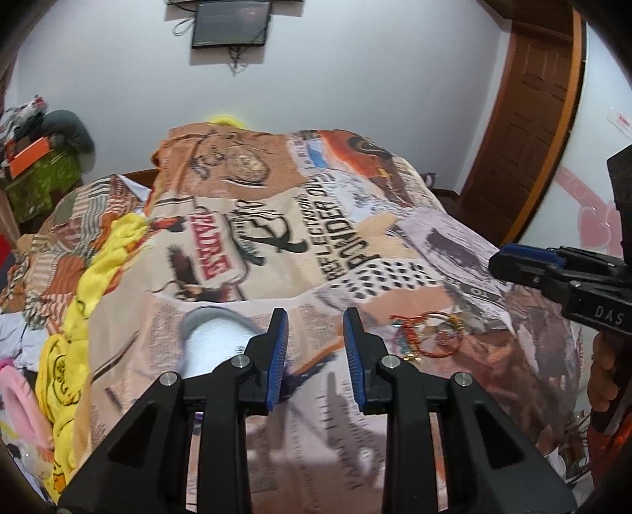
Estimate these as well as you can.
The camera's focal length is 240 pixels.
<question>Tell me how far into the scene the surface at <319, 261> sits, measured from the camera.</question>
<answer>31.7 centimetres</answer>
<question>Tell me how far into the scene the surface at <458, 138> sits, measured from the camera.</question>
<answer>165.7 centimetres</answer>
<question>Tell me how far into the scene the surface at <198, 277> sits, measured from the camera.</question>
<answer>26.7 centimetres</answer>
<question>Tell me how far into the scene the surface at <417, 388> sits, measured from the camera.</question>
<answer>6.2 centimetres</answer>
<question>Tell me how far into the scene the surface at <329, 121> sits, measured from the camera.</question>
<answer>136.1 centimetres</answer>
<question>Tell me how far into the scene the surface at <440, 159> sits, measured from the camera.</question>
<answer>177.9 centimetres</answer>
